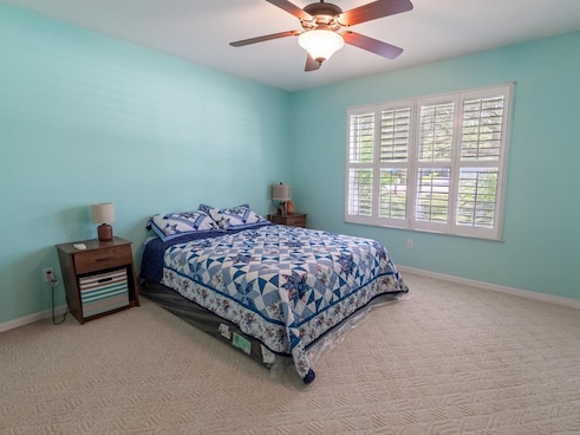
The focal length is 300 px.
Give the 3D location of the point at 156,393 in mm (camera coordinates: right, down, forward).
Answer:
(-772, 1035, 1856)

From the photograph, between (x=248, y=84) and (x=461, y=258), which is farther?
(x=248, y=84)

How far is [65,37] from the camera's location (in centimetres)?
279

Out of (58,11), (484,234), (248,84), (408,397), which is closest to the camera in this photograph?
(408,397)

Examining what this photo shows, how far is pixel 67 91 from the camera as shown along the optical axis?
9.29 ft

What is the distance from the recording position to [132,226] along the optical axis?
334 cm

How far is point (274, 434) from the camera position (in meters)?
1.52

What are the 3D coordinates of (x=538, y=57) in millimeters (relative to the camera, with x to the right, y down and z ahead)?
(2412, -1553, 2621)

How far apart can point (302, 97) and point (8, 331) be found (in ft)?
13.8

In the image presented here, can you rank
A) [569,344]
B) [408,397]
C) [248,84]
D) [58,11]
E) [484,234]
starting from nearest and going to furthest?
[408,397] < [569,344] < [58,11] < [484,234] < [248,84]

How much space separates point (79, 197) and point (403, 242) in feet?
11.7

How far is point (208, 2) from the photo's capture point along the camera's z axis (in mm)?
2318

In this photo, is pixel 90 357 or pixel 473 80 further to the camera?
pixel 473 80

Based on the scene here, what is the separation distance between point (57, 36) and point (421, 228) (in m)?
4.09

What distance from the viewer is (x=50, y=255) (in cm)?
285

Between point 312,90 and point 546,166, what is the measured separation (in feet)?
10.4

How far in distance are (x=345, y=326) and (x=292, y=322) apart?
0.74 meters

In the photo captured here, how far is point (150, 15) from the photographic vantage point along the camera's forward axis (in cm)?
259

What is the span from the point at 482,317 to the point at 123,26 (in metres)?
4.18

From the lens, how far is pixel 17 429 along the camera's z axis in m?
1.65

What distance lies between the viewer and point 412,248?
367 centimetres

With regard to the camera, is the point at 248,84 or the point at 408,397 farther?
the point at 248,84

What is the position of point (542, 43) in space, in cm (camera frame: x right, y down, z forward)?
(243, -167, 258)
